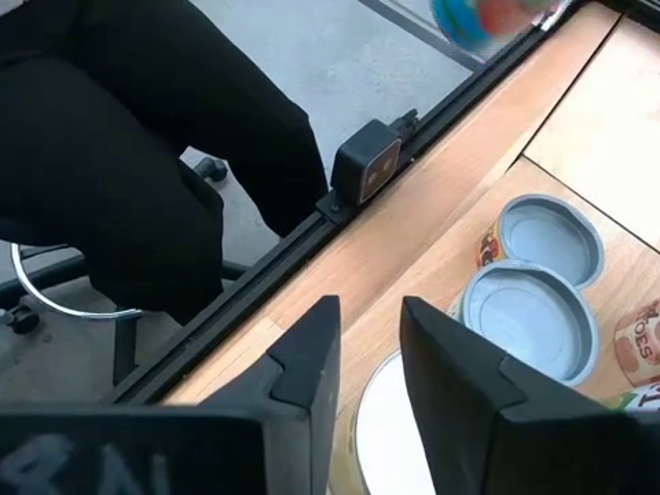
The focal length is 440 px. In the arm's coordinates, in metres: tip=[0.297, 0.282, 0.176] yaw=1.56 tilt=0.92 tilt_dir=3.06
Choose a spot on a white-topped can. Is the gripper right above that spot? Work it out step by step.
White-topped can: at (377, 433)
Where the gripper would land: (317, 439)
Error right in the picture ≈ 0.008 m
Error up in the picture ≈ -0.019 m
Picture right, in the arm's axes = (cos(yaw), sin(yaw)) = (cos(1.56), sin(1.56)) = (0.011, 1.000)
Picture up, in the arm's axes = (-sin(yaw), cos(yaw)) = (-1.000, 0.011)
Move = error right × picture right + error up × picture up = 0.008 × (0.011, 1.000) + (-0.019) × (-1.000, 0.011) = (0.019, 0.008) m
Goal = tip + move = (0.297, 0.282) + (0.019, 0.008) = (0.316, 0.290) m
Distance to move = √(0.019² + 0.008²) = 0.021 m
Lined up (within 0.02 m)? 0.021 ≥ 0.02, so no
